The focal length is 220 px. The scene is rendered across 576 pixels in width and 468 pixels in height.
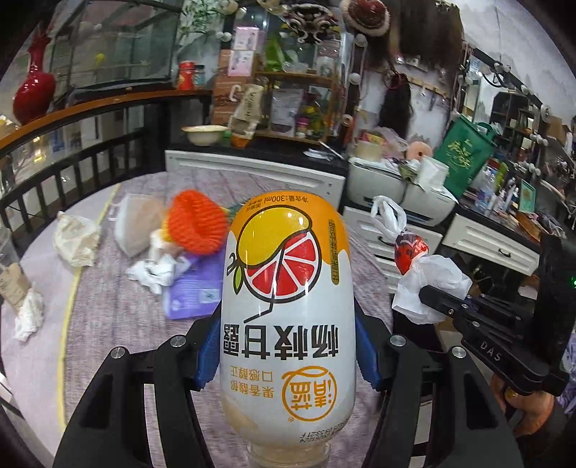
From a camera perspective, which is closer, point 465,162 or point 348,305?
point 348,305

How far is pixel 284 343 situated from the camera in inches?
2.76

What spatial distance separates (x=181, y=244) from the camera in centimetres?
25.0

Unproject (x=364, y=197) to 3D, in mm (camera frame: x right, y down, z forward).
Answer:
(266, -155, 738)

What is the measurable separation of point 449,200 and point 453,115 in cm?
53.0

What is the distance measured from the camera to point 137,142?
1.159m

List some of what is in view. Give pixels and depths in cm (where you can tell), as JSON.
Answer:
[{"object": "drink bottle", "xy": [286, 288], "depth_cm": 7.8}, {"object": "flat purple packet", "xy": [196, 288], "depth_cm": 24.9}, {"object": "orange foam fruit net", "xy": [196, 223]}, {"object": "crumpled tissue", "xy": [28, 316]}, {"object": "bench", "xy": [119, 324], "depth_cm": 19.9}, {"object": "face mask", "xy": [138, 224], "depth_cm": 26.4}]

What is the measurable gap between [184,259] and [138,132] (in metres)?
1.470

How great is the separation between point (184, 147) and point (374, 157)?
2.525ft

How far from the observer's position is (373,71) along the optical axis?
30.15 inches

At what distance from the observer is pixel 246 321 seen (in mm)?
77

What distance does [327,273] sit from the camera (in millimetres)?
83

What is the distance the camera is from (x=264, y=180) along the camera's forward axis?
61.0 centimetres

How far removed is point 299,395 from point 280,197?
0.078 meters

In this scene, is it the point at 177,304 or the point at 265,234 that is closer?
the point at 265,234

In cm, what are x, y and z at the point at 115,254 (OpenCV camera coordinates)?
(-29.6, 2.1, 29.1)

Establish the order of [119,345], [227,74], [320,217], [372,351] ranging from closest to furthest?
[372,351]
[320,217]
[119,345]
[227,74]

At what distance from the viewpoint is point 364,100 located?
2.824 ft
